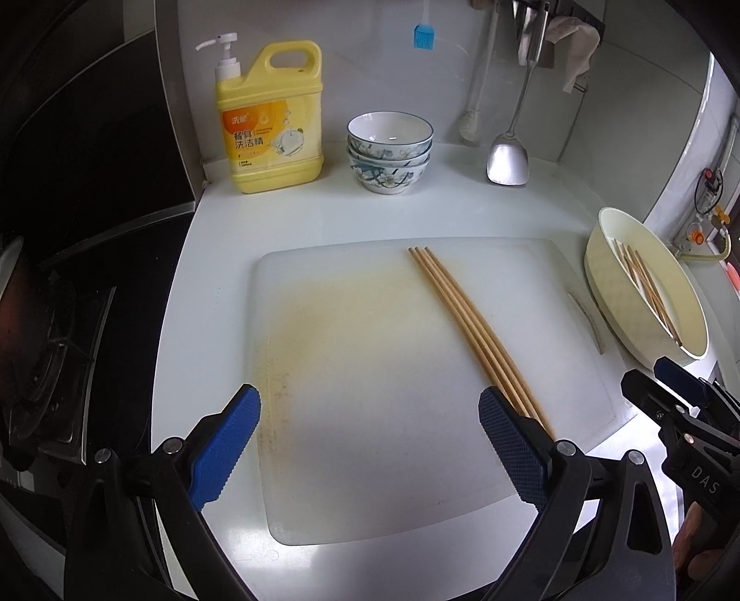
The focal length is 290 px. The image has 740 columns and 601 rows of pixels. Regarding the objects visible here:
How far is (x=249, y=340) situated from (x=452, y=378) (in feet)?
0.59

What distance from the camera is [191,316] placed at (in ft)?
0.82

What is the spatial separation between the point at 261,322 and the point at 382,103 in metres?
0.38

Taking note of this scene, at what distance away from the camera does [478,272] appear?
29.0 cm

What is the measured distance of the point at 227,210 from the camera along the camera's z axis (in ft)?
1.15

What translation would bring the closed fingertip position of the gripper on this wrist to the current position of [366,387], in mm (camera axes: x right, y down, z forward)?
(-3, 26, 82)

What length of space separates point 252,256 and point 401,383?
21.4 cm

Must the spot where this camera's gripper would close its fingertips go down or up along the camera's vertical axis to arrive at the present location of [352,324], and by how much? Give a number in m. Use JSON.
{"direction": "up", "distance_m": 0.022}

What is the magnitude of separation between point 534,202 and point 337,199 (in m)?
0.35

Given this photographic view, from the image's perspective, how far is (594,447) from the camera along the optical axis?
0.18m

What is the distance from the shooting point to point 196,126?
0.32 m

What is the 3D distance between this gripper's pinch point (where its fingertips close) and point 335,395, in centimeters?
8.7

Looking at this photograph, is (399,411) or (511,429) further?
(399,411)

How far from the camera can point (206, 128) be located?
32.5 centimetres

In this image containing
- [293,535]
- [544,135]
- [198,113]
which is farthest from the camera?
[544,135]

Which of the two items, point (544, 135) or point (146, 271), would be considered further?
point (544, 135)

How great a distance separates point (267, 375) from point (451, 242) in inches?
9.55

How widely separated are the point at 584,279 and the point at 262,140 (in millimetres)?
484

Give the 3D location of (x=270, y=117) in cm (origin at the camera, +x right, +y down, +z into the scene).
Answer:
(-12.5, -24.1, 28.0)

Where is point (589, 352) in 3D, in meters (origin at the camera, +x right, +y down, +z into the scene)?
(0.243, 0.048, 0.242)

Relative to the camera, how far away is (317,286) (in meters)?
0.27

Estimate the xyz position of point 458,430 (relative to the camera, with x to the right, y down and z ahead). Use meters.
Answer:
(0.068, 0.093, 0.196)

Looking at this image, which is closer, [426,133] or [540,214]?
[426,133]

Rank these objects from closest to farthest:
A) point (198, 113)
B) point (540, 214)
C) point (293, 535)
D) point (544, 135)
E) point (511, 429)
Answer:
point (511, 429), point (293, 535), point (198, 113), point (540, 214), point (544, 135)

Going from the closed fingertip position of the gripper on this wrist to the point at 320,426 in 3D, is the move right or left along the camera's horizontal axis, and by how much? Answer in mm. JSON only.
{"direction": "left", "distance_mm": 36}

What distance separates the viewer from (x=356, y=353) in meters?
0.23

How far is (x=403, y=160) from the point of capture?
1.046ft
